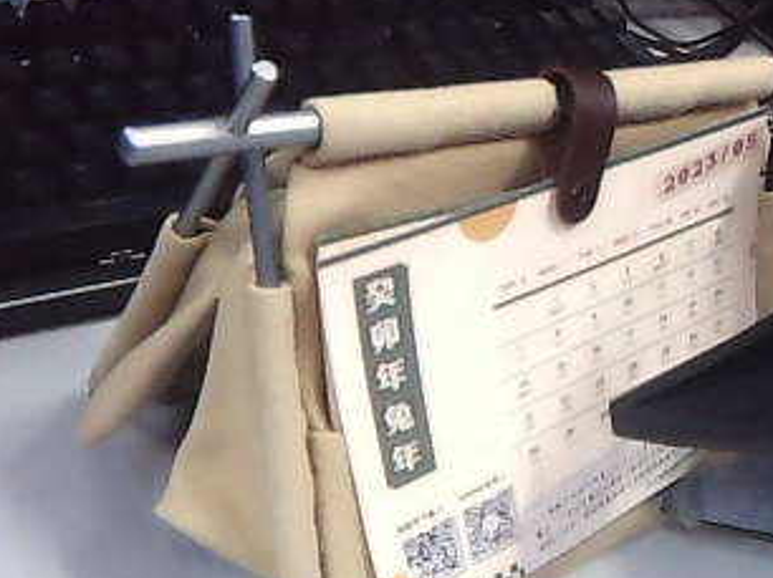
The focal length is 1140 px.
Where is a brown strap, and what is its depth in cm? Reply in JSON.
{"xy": [584, 132], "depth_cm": 29.9}
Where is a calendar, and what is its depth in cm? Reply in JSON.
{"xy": [491, 329], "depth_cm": 31.0}
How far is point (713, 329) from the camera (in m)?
0.38
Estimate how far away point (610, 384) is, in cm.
34.9
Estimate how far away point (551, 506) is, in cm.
34.8
